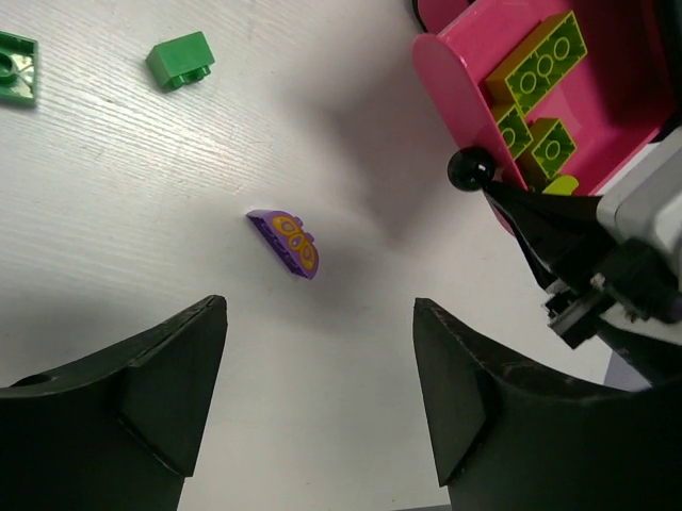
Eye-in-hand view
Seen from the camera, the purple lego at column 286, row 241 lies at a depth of 30.5 centimetres.
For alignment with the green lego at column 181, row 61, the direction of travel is left.
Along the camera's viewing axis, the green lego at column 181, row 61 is 25.1 centimetres out.
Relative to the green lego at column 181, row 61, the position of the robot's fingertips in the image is lower.
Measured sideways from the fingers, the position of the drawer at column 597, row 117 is 21.5 centimetres to the right.
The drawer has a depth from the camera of 33.1 centimetres.
